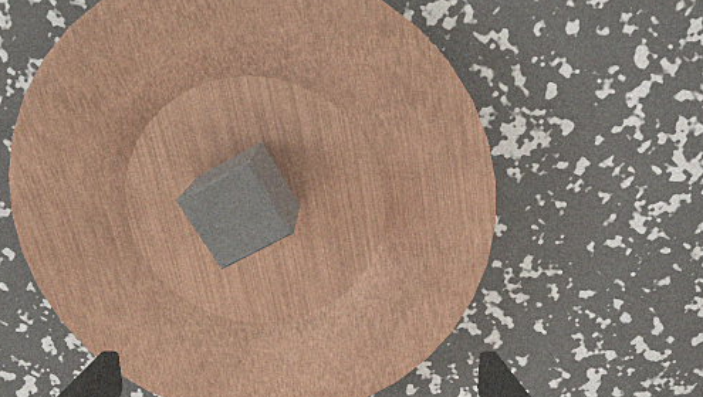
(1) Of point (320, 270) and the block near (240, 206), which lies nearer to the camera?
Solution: block near (240, 206)
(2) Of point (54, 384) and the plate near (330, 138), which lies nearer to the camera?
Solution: plate near (330, 138)
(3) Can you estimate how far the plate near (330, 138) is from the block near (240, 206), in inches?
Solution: 1.9
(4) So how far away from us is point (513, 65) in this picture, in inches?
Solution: 8.2
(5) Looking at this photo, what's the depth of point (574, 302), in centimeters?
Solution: 24.1
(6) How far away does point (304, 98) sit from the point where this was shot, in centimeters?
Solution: 20.6
